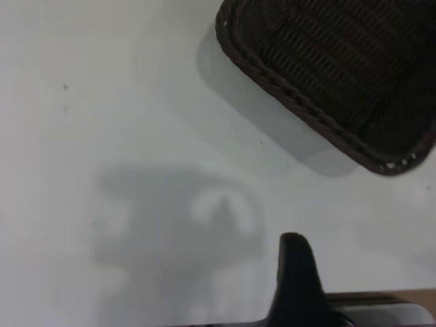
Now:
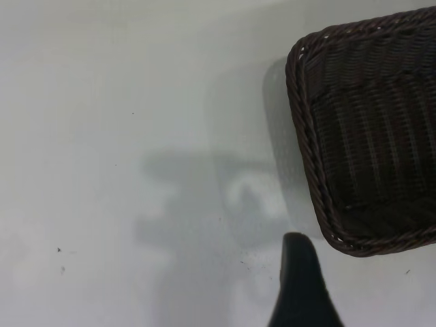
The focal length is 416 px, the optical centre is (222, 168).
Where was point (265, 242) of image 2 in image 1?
[288, 128]
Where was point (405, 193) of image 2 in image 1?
out of view
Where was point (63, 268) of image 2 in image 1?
[66, 106]
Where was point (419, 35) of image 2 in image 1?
out of view
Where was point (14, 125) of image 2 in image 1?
out of view
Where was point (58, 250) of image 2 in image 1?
[66, 86]
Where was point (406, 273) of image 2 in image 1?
[425, 190]
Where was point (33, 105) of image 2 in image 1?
out of view
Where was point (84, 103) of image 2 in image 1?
out of view
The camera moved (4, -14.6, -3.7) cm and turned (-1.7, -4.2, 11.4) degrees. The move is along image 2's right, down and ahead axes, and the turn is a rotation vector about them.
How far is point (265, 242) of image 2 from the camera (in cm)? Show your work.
In image 1: (288, 128)
Lens distortion: small
Corrected for the turn = (288, 128) rotated by (1.7, 4.2, -11.4) degrees = (309, 99)
Parallax in y = 99 - 242 = -143 px
Pixels from centre = 99 - 168 = -69 px
Depth = (focal length * move down - pixels from centre * move ahead) / parallax = (416 * (-14.6) - (-69) * (-3.7)) / (-143) = (-6073.6 - 255.3) / (-143) = -6328.9 / (-143) = 44.3 cm
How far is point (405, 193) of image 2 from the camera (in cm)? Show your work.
In image 1: out of view, so can't triangulate
Depth by eye ≈ 43.7 cm
